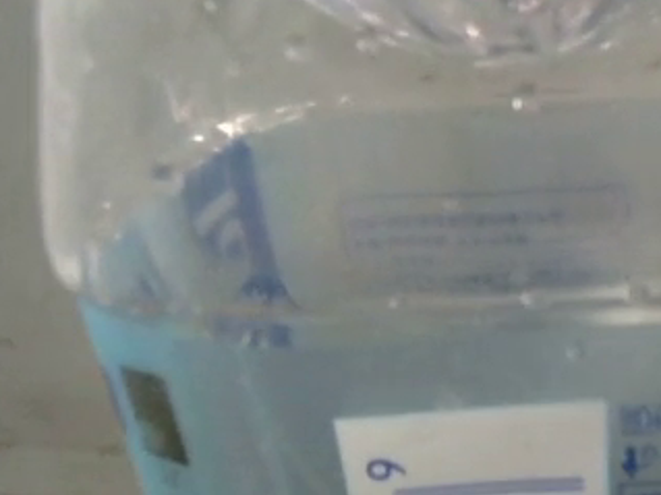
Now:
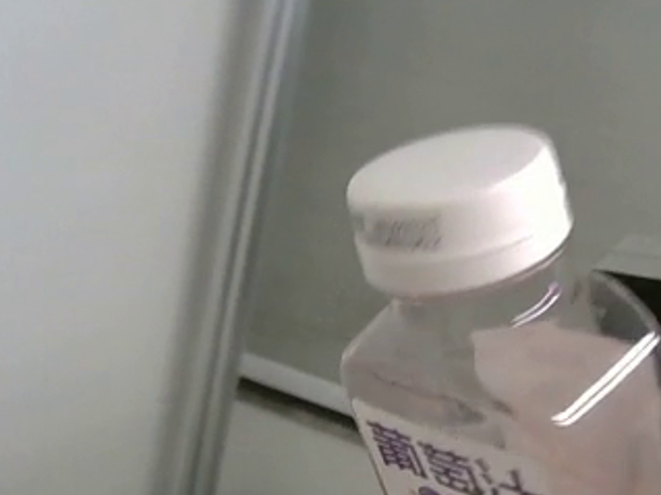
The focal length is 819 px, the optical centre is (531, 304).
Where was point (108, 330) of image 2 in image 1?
out of view
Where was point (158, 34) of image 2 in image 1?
out of view
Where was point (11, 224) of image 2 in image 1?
out of view
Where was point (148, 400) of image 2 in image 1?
out of view
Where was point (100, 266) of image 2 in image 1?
out of view
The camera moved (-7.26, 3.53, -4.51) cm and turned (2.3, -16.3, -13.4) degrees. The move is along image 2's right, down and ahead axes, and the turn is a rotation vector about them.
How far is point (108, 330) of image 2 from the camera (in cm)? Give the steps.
Same point in image 1: out of view, so can't triangulate
Depth ≈ 78.4 cm
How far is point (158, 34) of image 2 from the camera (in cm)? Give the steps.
Same point in image 1: out of view, so can't triangulate
Depth ≈ 73.5 cm
